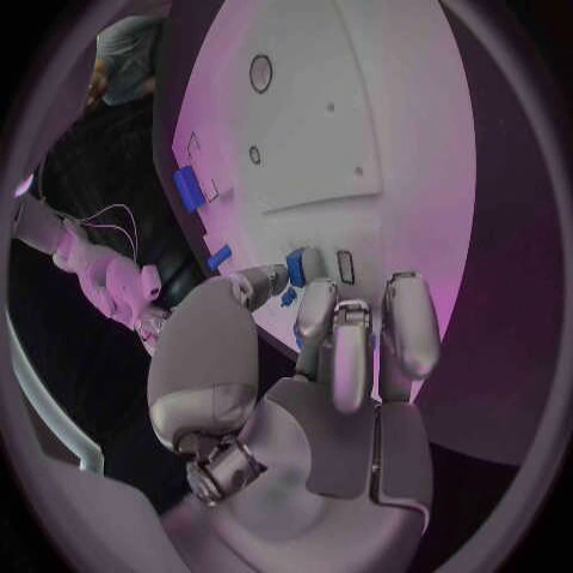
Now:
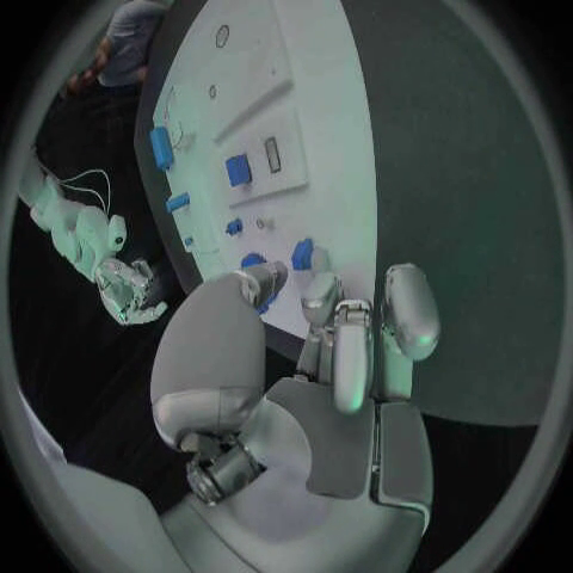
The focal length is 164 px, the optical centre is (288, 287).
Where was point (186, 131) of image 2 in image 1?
[222, 189]
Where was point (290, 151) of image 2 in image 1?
[371, 273]
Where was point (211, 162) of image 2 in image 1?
[260, 232]
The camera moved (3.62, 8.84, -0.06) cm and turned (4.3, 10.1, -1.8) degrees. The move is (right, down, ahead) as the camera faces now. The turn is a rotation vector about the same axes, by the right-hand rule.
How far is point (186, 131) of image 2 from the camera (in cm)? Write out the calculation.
Match in image 1: (222, 189)
Lens distortion: too large to triangulate
Estimated depth ≈ 15.4 cm
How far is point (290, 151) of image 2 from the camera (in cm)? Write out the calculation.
Match in image 1: (371, 273)
Lens distortion: too large to triangulate
Estimated depth ≈ 11.3 cm
